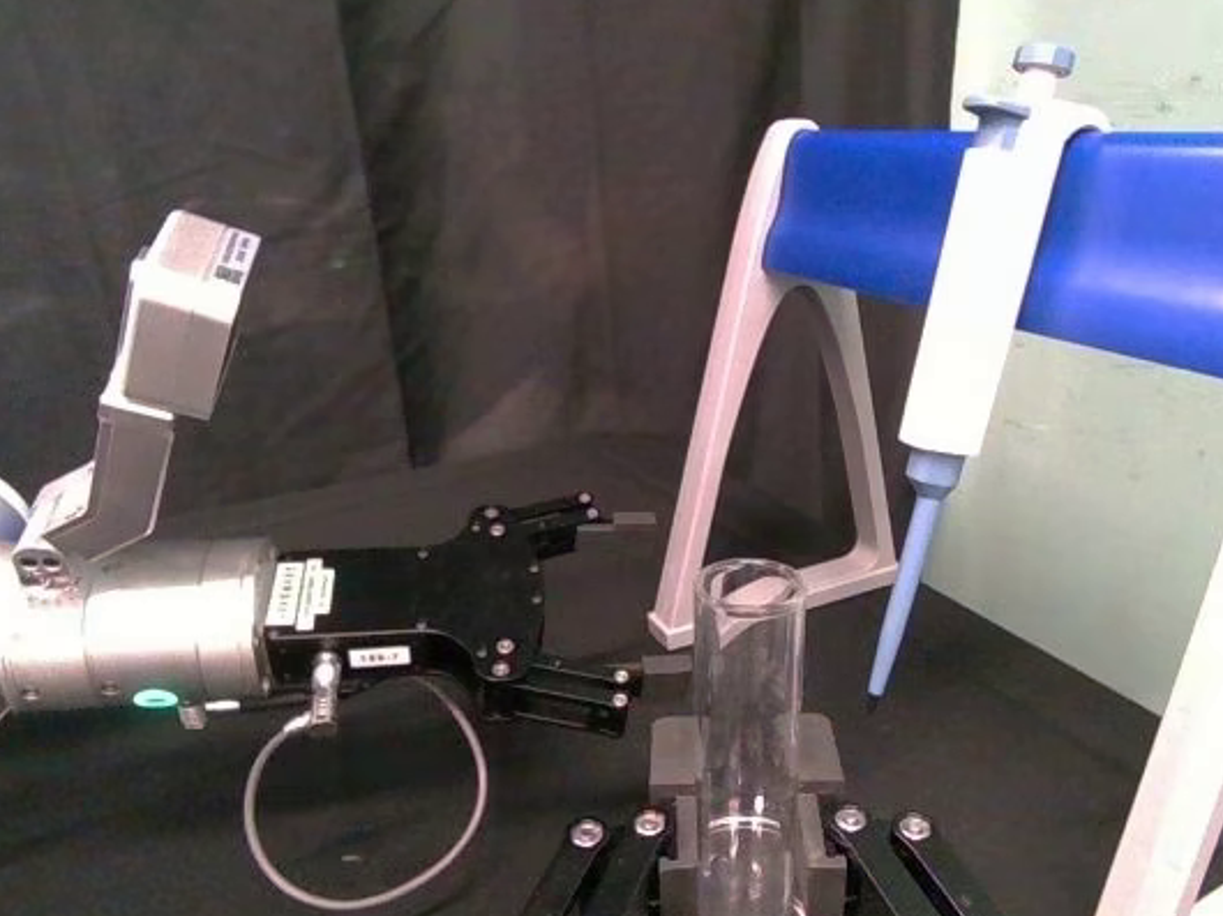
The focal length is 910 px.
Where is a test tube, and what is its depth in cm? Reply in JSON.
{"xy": [744, 626], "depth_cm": 13.7}
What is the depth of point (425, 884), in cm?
35.6
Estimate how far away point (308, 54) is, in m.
0.636
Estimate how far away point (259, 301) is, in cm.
67.6
